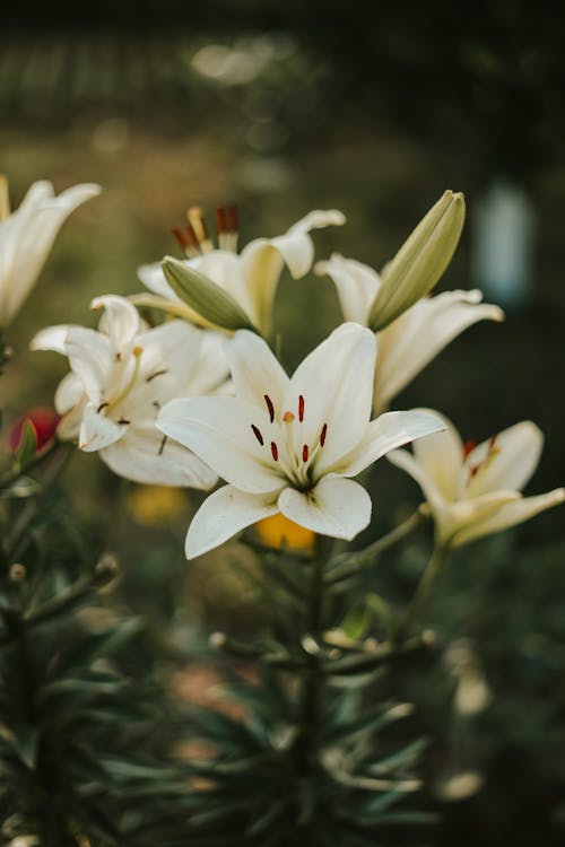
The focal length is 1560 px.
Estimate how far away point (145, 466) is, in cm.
81.8
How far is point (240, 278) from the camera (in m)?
0.869
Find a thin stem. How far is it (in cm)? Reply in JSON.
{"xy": [373, 549], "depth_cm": 86.9}
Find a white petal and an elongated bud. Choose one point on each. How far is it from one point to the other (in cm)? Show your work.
White petal: at (336, 392), depth ~ 81.0 cm
Elongated bud: at (419, 261), depth ~ 80.9 cm
Offset across the image ~ 8.0 cm
Depth offset = 81.0 - 80.9 = 0.1 cm
Distance = sqrt(offset across the image**2 + depth offset**2) = sqrt(8.0**2 + 0.1**2) = 8.0 cm
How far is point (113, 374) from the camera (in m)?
0.829
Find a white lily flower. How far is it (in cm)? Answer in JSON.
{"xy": [290, 438], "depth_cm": 81.5}
